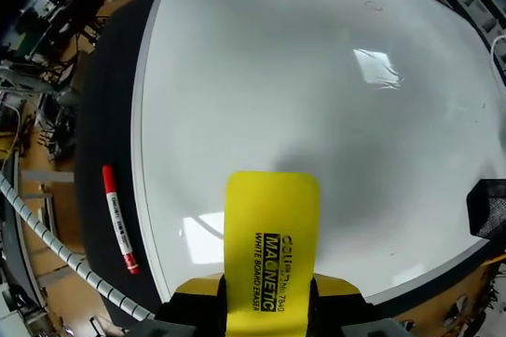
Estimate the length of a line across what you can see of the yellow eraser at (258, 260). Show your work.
True span ≈ 4.3 cm
Edge pixels: (224, 259), (313, 263)
Span in the image = √((313 − 224)² + (263 − 259)²) = 89 px
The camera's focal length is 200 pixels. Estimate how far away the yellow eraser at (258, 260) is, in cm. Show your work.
Distance from the camera = focal length × true span ÷ span in the image = 200 × 4.3 ÷ 89 = 9.7 cm
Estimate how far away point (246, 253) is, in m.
0.090
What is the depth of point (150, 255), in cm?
19.3
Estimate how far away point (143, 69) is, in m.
0.188
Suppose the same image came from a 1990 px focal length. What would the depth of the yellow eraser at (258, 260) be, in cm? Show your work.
Distance from the camera = focal length × true span ÷ span in the image = 1990 × 4.3 ÷ 89 = 96.1 cm
